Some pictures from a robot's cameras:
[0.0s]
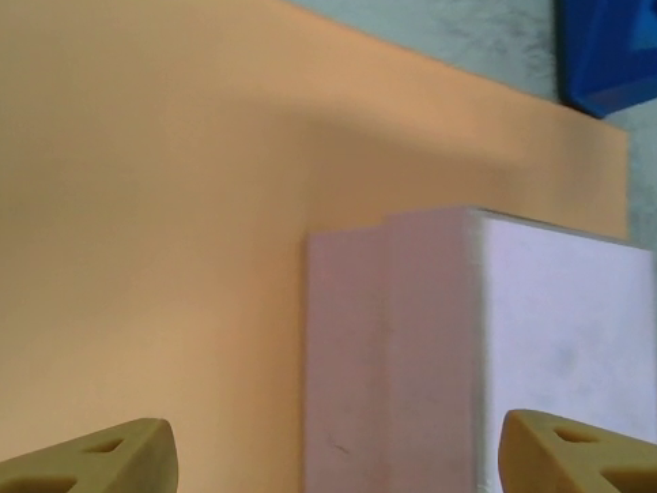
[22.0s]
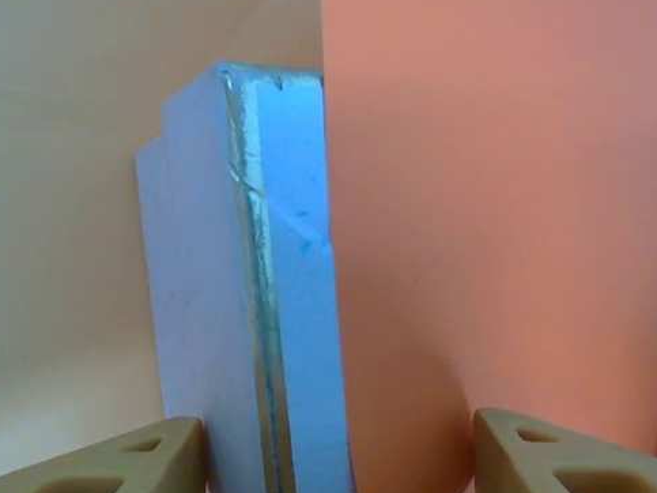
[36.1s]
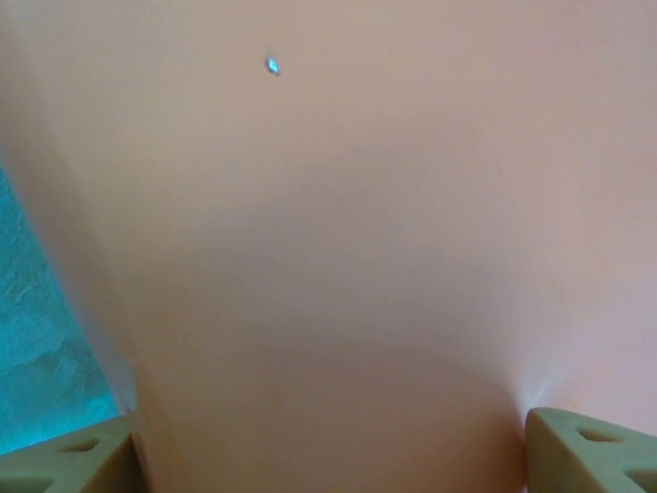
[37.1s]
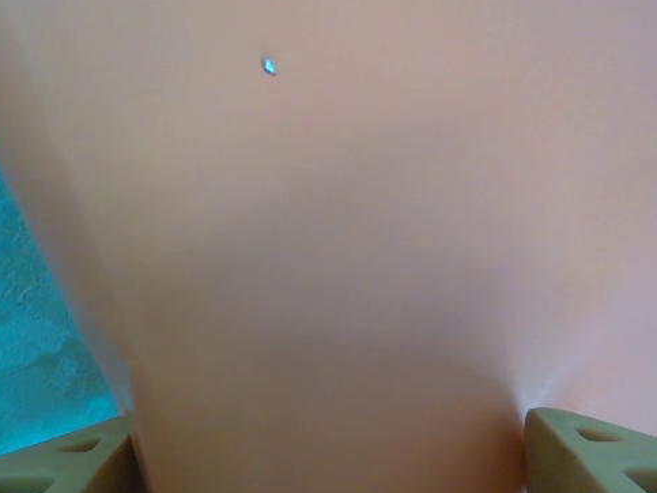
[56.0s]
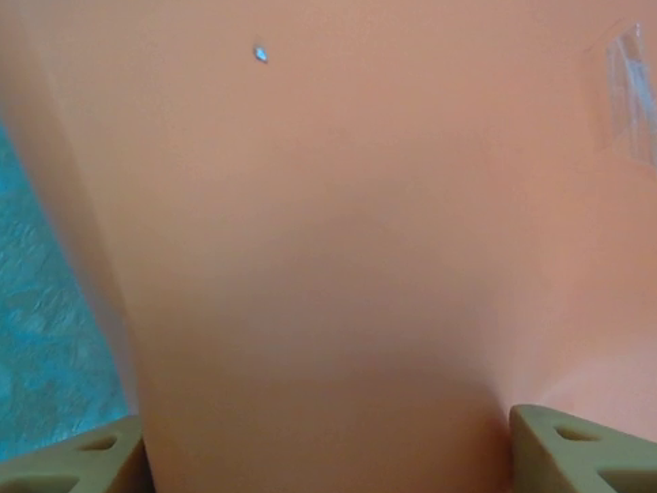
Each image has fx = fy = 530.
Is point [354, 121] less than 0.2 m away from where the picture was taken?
Yes

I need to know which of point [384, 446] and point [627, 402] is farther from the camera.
point [627, 402]

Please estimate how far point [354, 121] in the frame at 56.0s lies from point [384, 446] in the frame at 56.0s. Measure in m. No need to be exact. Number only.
0.05

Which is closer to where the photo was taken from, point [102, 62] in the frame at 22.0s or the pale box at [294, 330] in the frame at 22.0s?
pale box at [294, 330] in the frame at 22.0s

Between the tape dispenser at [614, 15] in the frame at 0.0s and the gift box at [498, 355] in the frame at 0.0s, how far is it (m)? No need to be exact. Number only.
0.28

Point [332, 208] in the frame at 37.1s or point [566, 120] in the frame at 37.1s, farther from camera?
point [566, 120] in the frame at 37.1s

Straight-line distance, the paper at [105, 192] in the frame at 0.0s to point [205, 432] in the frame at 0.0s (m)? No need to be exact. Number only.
0.07

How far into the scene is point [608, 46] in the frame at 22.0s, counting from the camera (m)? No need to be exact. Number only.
0.11

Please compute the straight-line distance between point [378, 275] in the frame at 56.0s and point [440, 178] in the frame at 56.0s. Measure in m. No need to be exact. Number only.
0.02

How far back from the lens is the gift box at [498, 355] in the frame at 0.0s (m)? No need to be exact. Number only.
0.14

